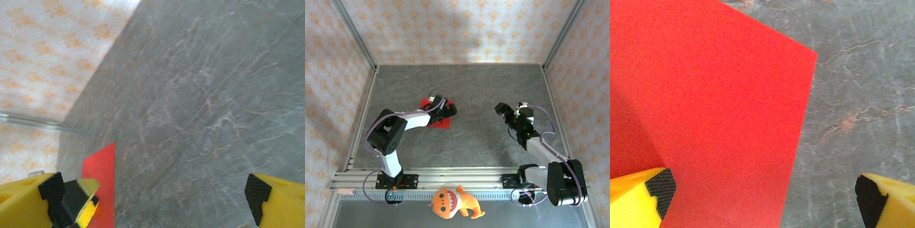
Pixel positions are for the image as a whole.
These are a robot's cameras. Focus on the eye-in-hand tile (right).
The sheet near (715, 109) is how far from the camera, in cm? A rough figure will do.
10 cm

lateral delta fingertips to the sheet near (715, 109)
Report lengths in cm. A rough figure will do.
3 cm left

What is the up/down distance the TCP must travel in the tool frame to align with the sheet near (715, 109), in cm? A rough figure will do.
3 cm up

